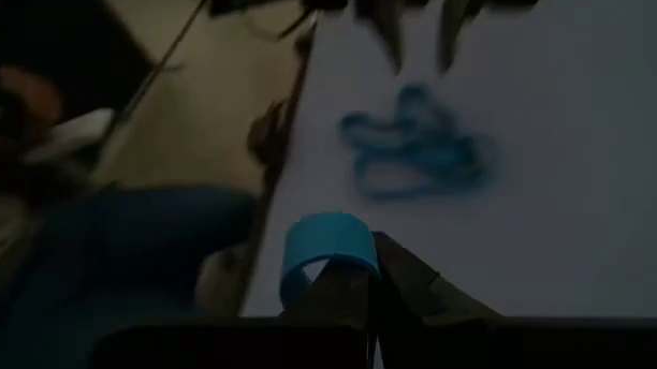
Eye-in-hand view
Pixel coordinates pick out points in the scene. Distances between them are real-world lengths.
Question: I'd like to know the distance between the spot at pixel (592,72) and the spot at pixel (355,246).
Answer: Approximately 42.4 cm.

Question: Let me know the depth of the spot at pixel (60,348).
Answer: Estimated at 58.6 cm.

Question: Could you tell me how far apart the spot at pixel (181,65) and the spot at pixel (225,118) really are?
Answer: Estimated: 87.0 cm.

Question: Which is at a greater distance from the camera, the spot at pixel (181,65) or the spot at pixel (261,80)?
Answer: The spot at pixel (181,65) sits farther back.

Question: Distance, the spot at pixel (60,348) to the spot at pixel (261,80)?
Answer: Just about 173.5 cm.

